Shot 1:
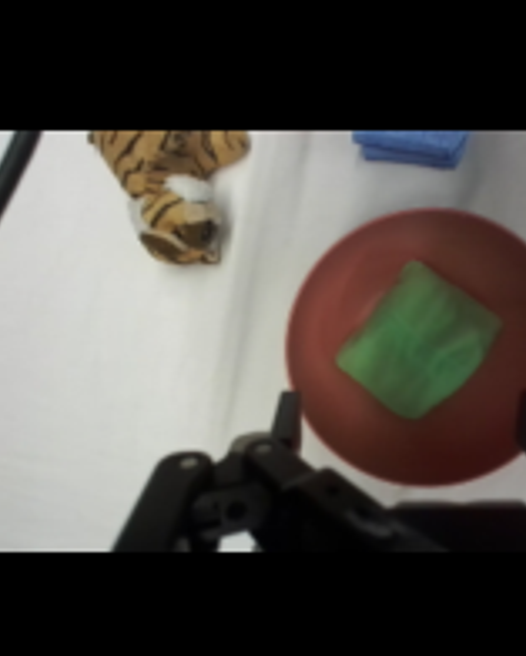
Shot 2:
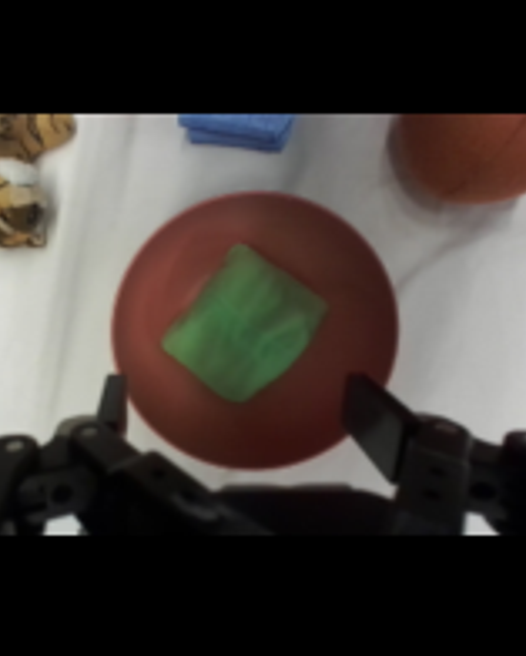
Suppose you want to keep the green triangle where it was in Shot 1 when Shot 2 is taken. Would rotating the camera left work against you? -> no
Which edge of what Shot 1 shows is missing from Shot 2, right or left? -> left
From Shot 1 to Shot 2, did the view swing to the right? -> yes
